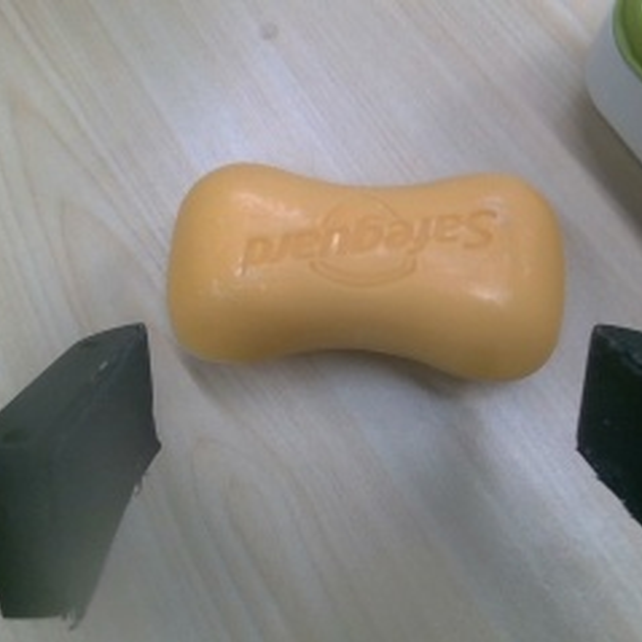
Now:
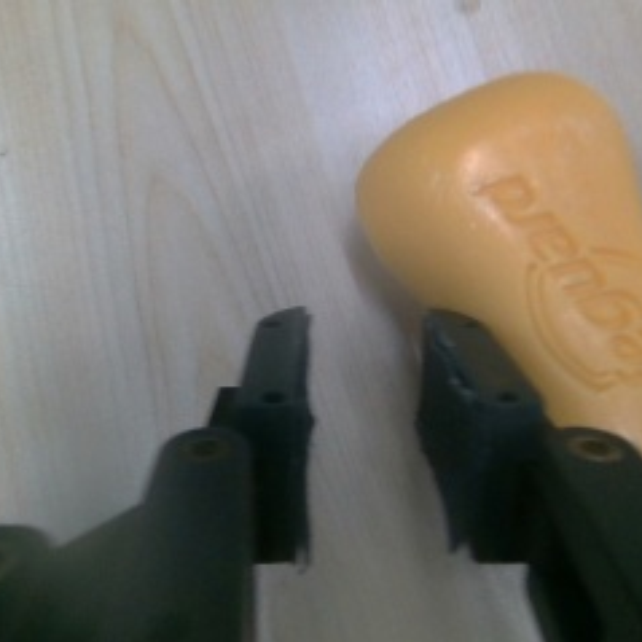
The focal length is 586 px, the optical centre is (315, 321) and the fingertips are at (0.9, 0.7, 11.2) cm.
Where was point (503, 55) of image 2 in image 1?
[304, 61]
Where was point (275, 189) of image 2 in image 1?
[158, 188]
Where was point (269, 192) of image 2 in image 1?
[154, 190]
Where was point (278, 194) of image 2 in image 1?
[161, 191]
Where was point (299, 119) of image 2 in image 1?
[165, 136]
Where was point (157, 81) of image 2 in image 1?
[51, 135]
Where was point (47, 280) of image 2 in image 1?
out of view
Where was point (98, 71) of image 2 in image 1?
[2, 138]
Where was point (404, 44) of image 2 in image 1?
[230, 68]
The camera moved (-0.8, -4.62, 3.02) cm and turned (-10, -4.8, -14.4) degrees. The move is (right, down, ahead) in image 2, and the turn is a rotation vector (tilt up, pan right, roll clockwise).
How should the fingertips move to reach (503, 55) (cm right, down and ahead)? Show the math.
Match in image 1: (304, 61)
Lens distortion: small
Without the rotation = (304, 61) rotated by (10, 4.8, 14.4) degrees = (440, -62)
Parallax in y = -62 − 55 = -117 px
Pixels from centre = -62 − 321 = -383 px
Depth = (focal length × move down − pixels from centre × move ahead) ÷ parallax = (586 × (-4.62) − (-383) × 3.02) ÷ (-117) = (-2707.32 − (-1156.66)) ÷ (-117) = -1550.66 ÷ (-117) = 13.3 cm
Right of the camera = (x − centre x) × depth ÷ focal length = (503 − 315) × 13.3 ÷ 586 = 4.3 cm
Down from the camera = (y − centre y) × depth ÷ focal length = (55 − 321) × 13.3 ÷ 586 = -6.0 cm
Offset = (right, down, depth) − fingertips = (4.3, -6.0, 13.3) − (0.9, 0.7, 11.2) = (3.4, -6.7, 2.1) cm
Between the fingers? no
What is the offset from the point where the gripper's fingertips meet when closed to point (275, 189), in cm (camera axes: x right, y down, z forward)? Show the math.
Match in image 1: (158, 188)
Lens distortion: small
Without the rotation = (158, 188) rotated by (10, 4.8, 14.4) degrees = (254, 48)
Parallax in y = 48 − 189 = -141 px
Pixels from centre = 48 − 321 = -273 px
Depth = (focal length × move down − pixels from centre × move ahead) ÷ parallax = (586 × (-4.62) − (-273) × 3.02) ÷ (-141) = (-2707.32 − (-824.46)) ÷ (-141) = -1882.86 ÷ (-141) = 13.4 cm
Right of the camera = (x − centre x) × depth ÷ focal length = (275 − 315) × 13.4 ÷ 586 = -0.9 cm
Down from the camera = (y − centre y) × depth ÷ focal length = (189 − 321) × 13.4 ÷ 586 = -3.0 cm
Offset = (right, down, depth) − fingertips = (-0.9, -3.0, 13.4) − (0.9, 0.7, 11.2) = (-1.8, -3.7, 2.2) cm
Between the fingers? no
